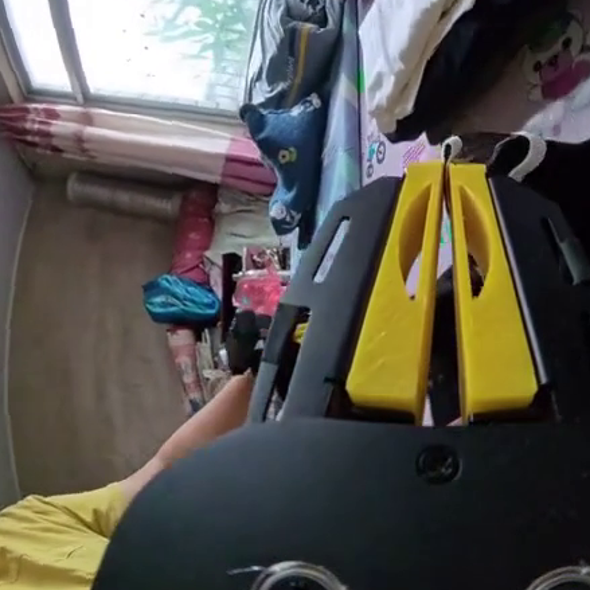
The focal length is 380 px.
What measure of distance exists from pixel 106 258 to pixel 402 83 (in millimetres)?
3208

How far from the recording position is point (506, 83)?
0.363 m

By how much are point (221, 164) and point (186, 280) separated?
82.9 centimetres

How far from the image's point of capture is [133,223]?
3.197 metres

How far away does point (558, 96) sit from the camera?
281 millimetres

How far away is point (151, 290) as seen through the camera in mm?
2700

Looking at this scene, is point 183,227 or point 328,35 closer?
point 328,35

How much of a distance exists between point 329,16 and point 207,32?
1263mm

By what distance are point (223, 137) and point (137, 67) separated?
30.34 inches

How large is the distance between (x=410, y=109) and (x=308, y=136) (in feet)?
2.519

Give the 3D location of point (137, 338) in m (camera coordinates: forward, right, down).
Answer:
(3.078, -1.257, 0.390)

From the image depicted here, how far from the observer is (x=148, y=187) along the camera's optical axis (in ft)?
10.173

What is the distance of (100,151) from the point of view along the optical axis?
7.965 feet

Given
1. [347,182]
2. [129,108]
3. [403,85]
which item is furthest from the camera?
[129,108]

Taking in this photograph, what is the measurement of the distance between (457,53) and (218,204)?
103.80 inches

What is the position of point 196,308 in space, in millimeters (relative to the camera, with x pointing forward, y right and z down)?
(2655, -663, 110)

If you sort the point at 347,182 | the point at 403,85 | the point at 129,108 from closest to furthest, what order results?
the point at 403,85
the point at 347,182
the point at 129,108

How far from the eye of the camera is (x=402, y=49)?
1.243 feet

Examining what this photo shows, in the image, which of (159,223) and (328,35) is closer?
(328,35)

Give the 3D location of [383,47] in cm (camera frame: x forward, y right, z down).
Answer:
(43.6, 10.6, -33.8)

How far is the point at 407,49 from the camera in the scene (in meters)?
0.373

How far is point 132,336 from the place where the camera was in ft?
10.082

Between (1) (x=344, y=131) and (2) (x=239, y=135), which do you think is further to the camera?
(2) (x=239, y=135)
